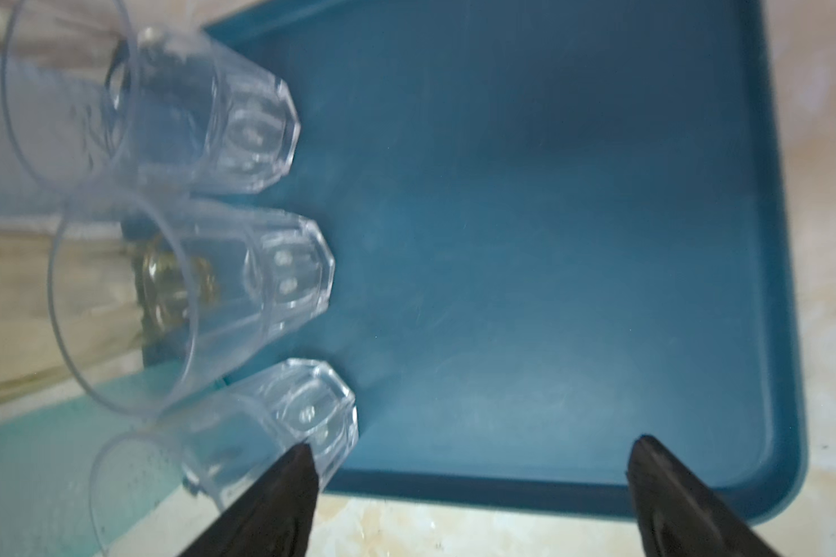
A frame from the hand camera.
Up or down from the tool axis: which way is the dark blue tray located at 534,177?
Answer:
You'd move up.
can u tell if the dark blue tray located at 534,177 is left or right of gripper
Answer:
Hmm, right.
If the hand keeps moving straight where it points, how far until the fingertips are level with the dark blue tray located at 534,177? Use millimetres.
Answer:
The dark blue tray located at 534,177: 121 mm.
